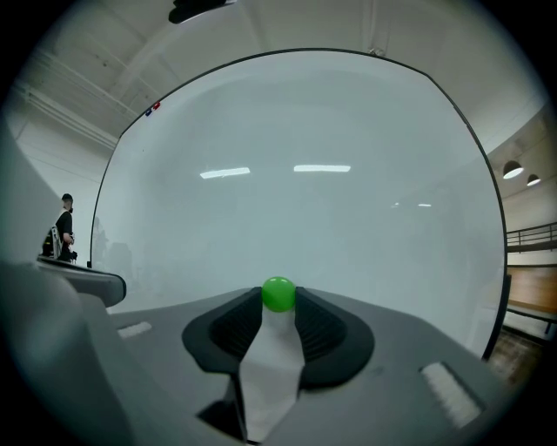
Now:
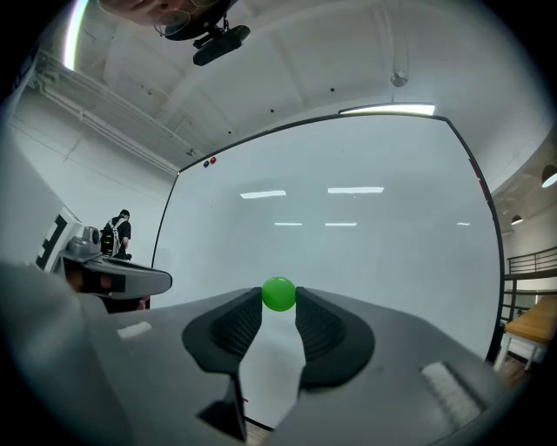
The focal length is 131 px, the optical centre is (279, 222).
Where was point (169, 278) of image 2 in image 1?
moved
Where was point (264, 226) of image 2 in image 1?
[202, 146]
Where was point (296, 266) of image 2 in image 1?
[251, 193]
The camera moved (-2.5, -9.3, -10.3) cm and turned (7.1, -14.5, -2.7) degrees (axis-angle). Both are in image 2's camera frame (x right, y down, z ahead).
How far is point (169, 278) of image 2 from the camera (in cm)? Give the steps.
In image 1: it moved, so can't triangulate
Estimated depth ≈ 13.1 cm
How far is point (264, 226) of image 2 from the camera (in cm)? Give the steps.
In image 1: (202, 146)
Lens distortion: too large to triangulate
Estimated depth ≈ 28.2 cm
